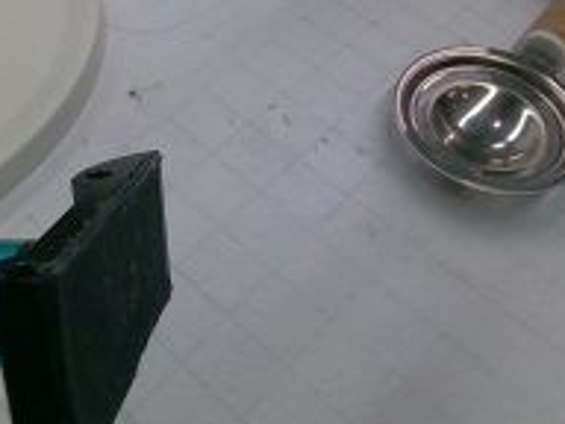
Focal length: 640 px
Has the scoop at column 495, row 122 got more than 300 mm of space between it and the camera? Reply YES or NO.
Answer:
NO.
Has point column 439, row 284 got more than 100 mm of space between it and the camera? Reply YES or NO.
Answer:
YES.
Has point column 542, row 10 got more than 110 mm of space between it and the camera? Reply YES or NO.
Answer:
YES.
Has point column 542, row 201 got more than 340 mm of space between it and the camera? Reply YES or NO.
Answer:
NO.
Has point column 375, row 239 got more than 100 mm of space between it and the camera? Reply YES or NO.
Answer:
YES.
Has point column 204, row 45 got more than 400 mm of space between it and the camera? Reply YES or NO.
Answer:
NO.
